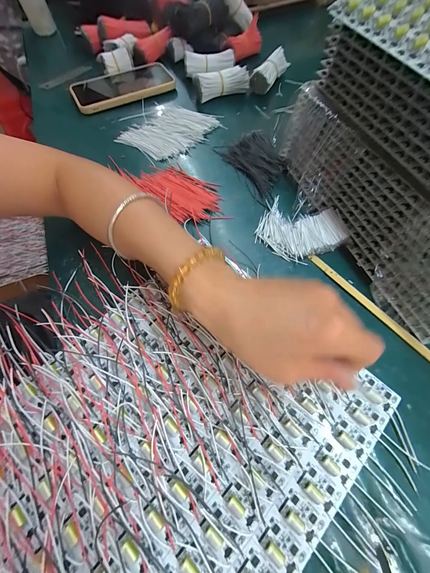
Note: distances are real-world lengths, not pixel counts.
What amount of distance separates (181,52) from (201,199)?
364mm

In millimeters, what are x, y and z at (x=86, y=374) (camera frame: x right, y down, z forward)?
(-113, 77, 215)

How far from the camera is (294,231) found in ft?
0.93

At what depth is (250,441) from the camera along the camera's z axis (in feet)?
0.64

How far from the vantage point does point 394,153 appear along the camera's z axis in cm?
23.5

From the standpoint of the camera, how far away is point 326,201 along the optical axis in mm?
306

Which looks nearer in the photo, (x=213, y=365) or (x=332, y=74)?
(x=213, y=365)

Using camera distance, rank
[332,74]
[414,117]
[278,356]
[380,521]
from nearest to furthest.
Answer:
1. [278,356]
2. [380,521]
3. [414,117]
4. [332,74]

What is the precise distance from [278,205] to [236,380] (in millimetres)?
218

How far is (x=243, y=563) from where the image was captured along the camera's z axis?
0.542 ft

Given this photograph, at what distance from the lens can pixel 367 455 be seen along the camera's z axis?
193 millimetres

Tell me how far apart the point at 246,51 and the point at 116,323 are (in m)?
0.57

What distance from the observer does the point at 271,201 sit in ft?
1.03

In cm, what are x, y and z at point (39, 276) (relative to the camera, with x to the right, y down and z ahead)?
(-18.5, -1.0, 25.7)

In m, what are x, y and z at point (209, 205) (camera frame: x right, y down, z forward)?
(-0.007, -0.101, 0.306)

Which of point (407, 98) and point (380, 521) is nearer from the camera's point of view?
point (380, 521)

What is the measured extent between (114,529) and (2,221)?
0.909ft

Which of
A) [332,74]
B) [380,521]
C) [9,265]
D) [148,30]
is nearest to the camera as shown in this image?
[380,521]

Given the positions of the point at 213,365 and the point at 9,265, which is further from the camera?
the point at 9,265

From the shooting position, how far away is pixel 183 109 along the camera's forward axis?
1.305ft

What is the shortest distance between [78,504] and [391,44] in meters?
0.45

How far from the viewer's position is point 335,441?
0.20 m

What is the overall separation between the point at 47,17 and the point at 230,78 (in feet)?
1.38
